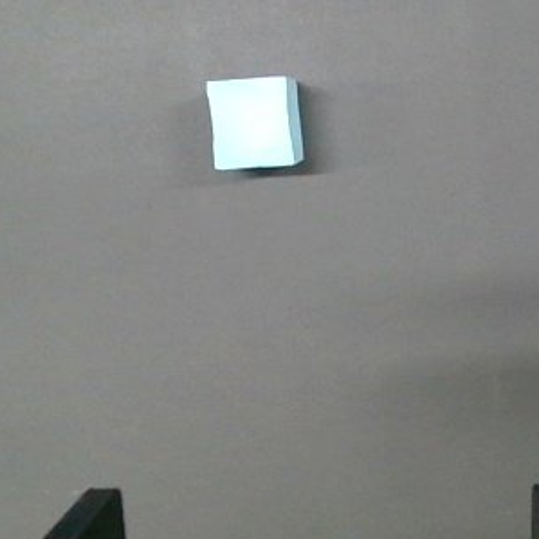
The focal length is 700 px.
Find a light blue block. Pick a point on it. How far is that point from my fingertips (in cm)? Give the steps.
Where the fingertips would meet: pixel (331, 531), depth ≈ 16.4 cm
Light blue block: pixel (255, 116), depth ≈ 50.5 cm
Forward = object depth - fingertip depth = 50.5 - 16.4 = 34.1 cm
Right of the fingertips ≈ -7.6 cm
Down from the fingertips ≈ -17.1 cm
Distance = sqrt(forward^2 + right^2 + down^2) = sqrt(34.1^2 + (-7.6)^2 + (-17.1)^2) = 38.9 cm
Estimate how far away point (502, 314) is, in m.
0.581
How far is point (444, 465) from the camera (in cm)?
60.9
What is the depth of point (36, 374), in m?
0.599
